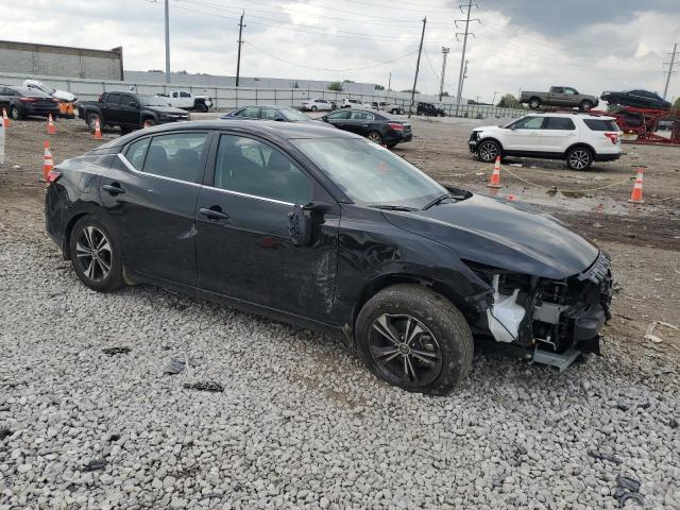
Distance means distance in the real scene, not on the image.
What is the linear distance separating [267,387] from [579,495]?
1907 millimetres

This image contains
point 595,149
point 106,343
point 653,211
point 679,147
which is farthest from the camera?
point 679,147

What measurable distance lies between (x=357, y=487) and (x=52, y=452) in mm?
1589

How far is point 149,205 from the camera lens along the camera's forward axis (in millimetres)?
4496

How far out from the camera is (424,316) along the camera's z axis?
3.38 metres

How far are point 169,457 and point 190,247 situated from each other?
1808 mm

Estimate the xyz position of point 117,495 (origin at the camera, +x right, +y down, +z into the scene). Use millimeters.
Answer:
(-1045, 1130, 2604)

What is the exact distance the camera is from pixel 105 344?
4113 mm

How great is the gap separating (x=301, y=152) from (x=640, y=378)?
2885 millimetres

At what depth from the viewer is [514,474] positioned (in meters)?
2.88

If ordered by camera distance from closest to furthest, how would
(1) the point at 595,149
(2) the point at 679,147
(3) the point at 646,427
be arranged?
(3) the point at 646,427 < (1) the point at 595,149 < (2) the point at 679,147

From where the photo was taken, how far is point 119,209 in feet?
15.4

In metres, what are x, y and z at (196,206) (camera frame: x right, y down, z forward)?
(-1.10, -0.37, 4.23)

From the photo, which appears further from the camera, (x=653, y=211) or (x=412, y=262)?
(x=653, y=211)

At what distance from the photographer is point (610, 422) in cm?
337

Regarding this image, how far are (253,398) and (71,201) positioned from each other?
2.80 m

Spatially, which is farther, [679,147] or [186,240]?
[679,147]

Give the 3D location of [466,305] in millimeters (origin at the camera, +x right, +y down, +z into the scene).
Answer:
(773, 307, 3375)

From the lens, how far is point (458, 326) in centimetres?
335

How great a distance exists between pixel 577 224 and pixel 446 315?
704 centimetres

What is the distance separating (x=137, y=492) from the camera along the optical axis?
2635 millimetres

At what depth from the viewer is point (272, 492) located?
2.67m

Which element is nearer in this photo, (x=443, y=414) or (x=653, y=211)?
(x=443, y=414)
